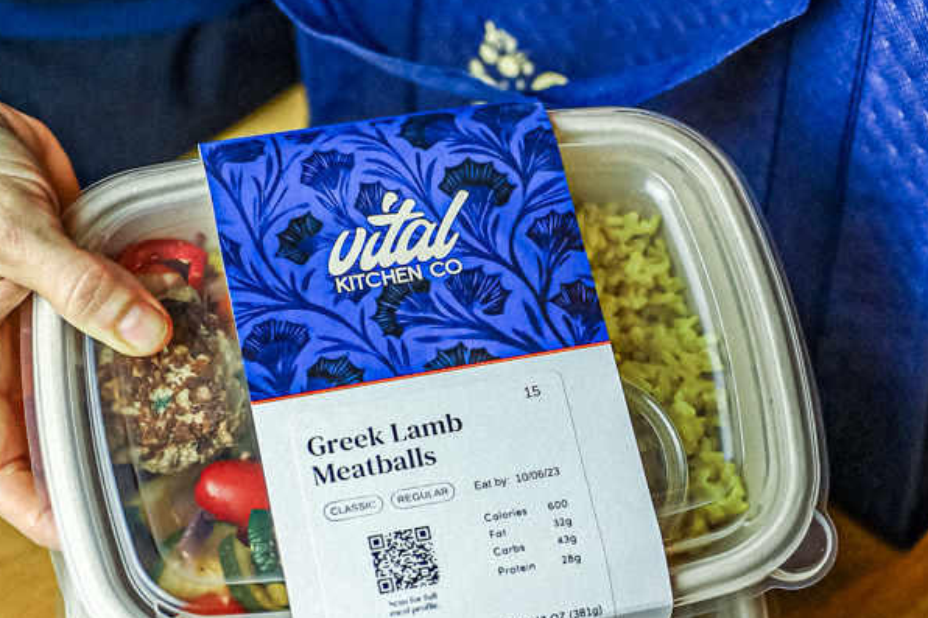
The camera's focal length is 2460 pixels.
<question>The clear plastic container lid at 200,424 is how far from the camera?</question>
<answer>Close to 65 centimeters.</answer>
